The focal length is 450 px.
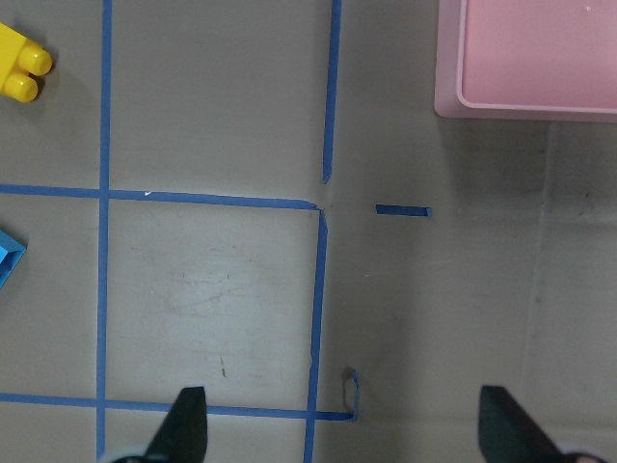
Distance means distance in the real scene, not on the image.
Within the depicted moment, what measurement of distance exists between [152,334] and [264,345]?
126 mm

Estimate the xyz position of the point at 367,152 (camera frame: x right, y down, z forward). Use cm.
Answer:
(6.1, -8.7, 48.4)

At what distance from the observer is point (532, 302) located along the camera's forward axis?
49.9 centimetres

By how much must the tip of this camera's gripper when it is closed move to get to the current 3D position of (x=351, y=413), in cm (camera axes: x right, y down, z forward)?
(3.4, 14.8, 35.1)

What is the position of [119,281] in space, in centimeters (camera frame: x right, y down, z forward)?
(-21.3, 5.3, 49.7)

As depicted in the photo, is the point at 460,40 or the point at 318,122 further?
the point at 318,122

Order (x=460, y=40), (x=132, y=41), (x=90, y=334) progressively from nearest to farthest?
(x=460, y=40) → (x=132, y=41) → (x=90, y=334)

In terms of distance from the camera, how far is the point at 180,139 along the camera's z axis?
0.482 meters

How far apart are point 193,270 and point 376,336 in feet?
0.713

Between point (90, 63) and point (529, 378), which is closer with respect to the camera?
point (90, 63)

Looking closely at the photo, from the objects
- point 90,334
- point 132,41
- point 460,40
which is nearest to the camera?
point 460,40

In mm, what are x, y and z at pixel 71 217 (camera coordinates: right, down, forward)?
(-262, -17, 490)

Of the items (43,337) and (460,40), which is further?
(43,337)

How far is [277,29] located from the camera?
0.471m

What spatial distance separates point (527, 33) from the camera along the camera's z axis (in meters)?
0.467

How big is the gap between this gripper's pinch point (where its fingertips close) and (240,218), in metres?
0.350

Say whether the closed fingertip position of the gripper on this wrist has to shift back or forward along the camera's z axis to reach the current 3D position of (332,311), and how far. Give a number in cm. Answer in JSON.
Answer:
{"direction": "forward", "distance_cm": 34.0}

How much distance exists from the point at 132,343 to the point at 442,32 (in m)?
0.470

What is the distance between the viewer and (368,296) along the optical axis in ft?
1.636

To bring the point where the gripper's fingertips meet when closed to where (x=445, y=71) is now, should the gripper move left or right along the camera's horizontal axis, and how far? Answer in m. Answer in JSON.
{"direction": "right", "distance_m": 0.117}

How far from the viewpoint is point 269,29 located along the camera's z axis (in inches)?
18.56

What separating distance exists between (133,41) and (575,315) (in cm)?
56.8

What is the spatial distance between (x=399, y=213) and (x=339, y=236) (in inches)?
2.76

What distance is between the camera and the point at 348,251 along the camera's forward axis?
1.621 feet

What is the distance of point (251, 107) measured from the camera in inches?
18.86

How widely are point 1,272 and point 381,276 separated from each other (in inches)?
16.32

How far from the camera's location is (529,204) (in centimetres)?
48.9
